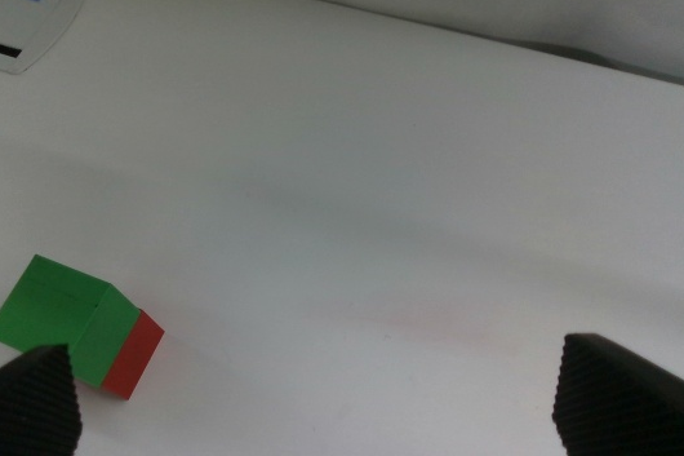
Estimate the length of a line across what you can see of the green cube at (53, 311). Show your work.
Real size ≈ 6.8 cm
Edges: (12, 292), (121, 344)
Size in pixels = √((121 - 12)² + (344 - 292)²) = 121 px
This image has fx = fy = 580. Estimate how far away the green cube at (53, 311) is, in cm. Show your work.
Distance from the camera = focal length · real size / size in pixels = 580 · 6.8 / 121 = 32.6 cm
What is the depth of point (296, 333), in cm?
40.1
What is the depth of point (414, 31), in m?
0.516
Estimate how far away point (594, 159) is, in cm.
44.3
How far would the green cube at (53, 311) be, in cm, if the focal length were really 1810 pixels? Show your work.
Distance from the camera = focal length · real size / size in pixels = 1810 · 6.8 / 121 = 101.7 cm
